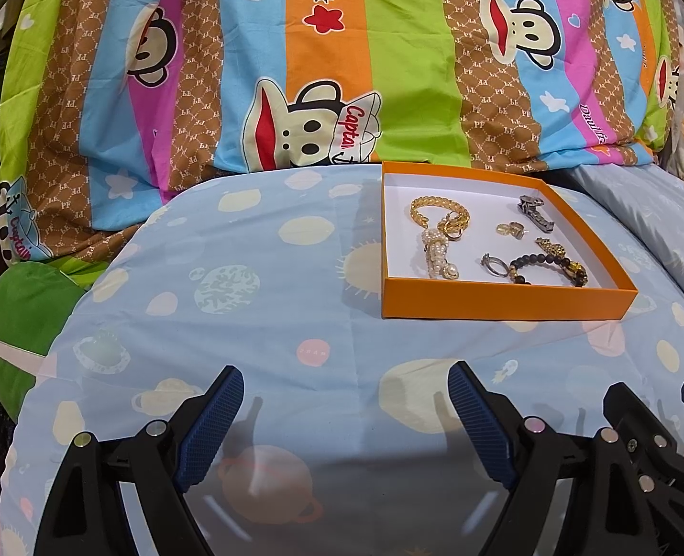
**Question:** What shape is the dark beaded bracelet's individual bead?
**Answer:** Round

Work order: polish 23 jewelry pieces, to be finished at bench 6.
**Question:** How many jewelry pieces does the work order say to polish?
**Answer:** 23 pieces

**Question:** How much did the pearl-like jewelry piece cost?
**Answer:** I can't tell its price from the photo.

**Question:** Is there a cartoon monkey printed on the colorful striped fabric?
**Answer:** Yes, cartoon monkeys are printed on the striped fabric.

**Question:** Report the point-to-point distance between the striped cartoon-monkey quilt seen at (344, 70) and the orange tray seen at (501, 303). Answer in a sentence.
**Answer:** The Euclidean distance from the striped cartoon-monkey quilt seen at (344, 70) to the orange tray seen at (501, 303) measures 40.8 cm.

